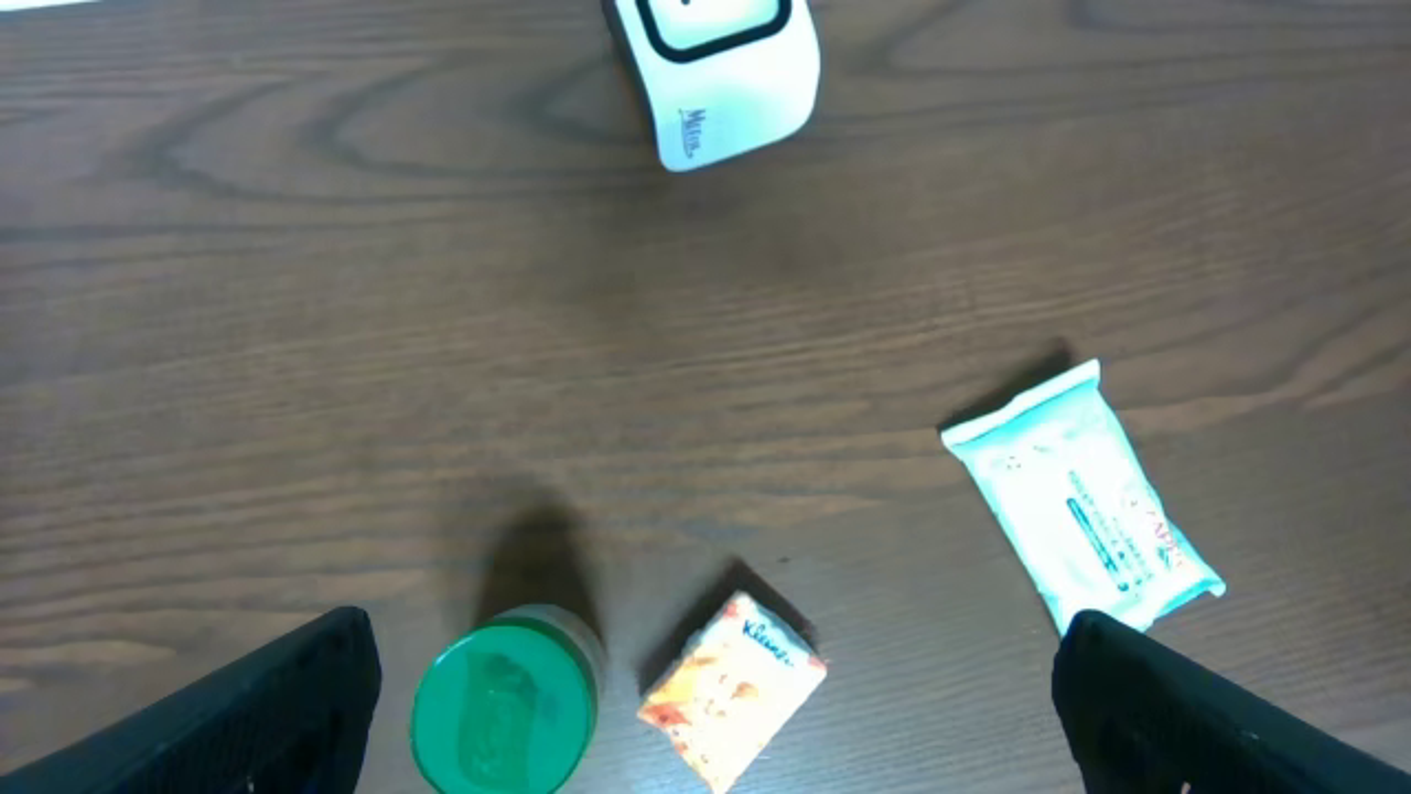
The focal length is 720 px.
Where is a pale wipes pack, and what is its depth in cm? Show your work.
Pixel: (1083, 506)
Opposite edges: (1017, 396), (1149, 627)
Size in pixels = √((1149 − 1017)² + (627 − 396)²) = 266 px
True size ≈ 12.4 cm
Distance = focal length × true size ÷ size in pixels = 720 × 12.4 ÷ 266 = 33.6 cm
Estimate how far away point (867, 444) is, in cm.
37.0
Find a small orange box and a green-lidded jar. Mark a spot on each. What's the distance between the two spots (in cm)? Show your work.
Small orange box: at (733, 684), depth ≈ 31.5 cm
Green-lidded jar: at (505, 706), depth ≈ 25.7 cm
Offset in the image plane ≈ 8.5 cm
Depth offset = 31.5 − 25.7 = 5.8 cm
Total distance = √(offset in the image plane² + depth offset²) = √(8.5² + 5.8²) = 10.3 cm
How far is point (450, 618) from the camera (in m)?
0.341
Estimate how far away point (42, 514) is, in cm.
33.6
